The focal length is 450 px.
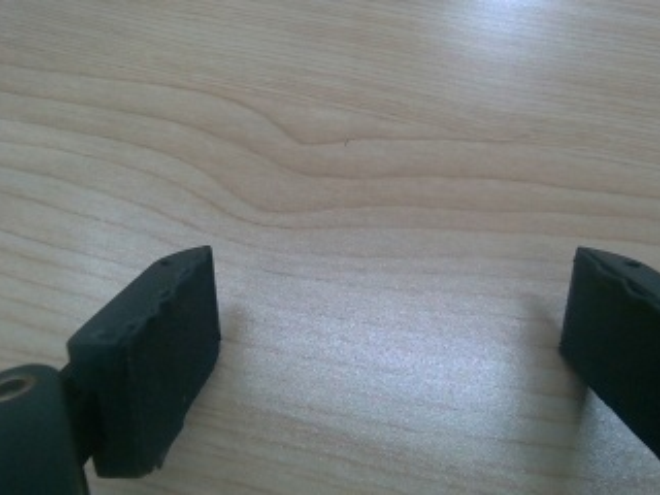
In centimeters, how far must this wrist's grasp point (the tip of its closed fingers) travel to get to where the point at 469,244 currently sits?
2.3

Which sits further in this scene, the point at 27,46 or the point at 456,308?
the point at 27,46

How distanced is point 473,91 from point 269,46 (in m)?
0.070

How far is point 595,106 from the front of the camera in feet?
0.440

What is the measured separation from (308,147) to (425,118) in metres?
0.037

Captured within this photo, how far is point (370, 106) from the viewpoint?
138 mm

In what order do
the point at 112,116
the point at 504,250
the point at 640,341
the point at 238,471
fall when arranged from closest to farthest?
the point at 640,341
the point at 238,471
the point at 504,250
the point at 112,116

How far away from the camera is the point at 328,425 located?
9.4 centimetres

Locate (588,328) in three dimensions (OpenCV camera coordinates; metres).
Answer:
(0.047, 0.015, 0.079)

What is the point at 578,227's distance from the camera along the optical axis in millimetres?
114

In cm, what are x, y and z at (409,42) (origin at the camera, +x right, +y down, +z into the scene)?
(2.7, -7.0, 15.1)

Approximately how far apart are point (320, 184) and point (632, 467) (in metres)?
0.096

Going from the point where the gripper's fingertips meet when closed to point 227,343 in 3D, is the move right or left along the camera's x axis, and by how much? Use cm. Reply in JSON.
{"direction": "left", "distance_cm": 3.8}

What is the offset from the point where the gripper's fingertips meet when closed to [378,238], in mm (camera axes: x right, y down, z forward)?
(-2, -9, 4)

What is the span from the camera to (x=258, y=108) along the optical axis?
139mm

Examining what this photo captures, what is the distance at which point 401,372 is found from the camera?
99 millimetres

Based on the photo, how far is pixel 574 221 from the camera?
115mm

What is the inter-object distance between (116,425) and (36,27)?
16.2cm

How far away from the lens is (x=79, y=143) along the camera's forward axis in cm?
13.6

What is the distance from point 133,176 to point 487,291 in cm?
10.1

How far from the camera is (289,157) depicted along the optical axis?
12.9cm

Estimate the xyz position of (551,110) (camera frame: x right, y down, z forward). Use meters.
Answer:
(0.068, -0.042, 0.134)

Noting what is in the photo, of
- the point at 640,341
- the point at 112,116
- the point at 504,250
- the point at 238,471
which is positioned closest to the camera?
the point at 640,341

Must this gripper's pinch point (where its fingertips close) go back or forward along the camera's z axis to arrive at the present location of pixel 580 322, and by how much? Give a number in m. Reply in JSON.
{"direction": "back", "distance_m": 0.031}

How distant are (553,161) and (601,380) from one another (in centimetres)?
7.0

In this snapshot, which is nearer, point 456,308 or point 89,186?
point 456,308

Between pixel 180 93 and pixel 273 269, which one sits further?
pixel 180 93
